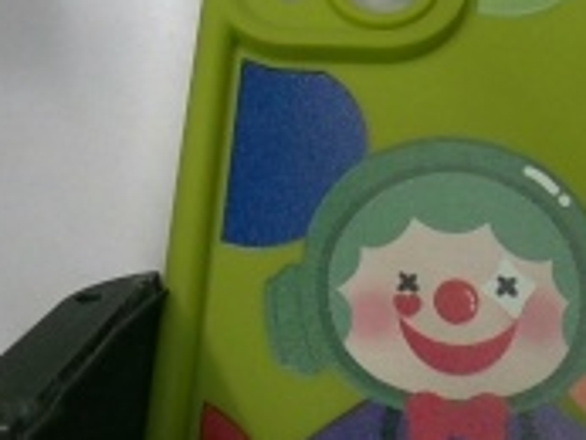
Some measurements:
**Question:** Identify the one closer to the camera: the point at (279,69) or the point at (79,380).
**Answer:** That would be the point at (79,380).

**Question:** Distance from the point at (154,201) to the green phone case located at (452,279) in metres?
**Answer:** That's roughly 0.053 m.

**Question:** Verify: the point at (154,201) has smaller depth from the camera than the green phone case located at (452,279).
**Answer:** no

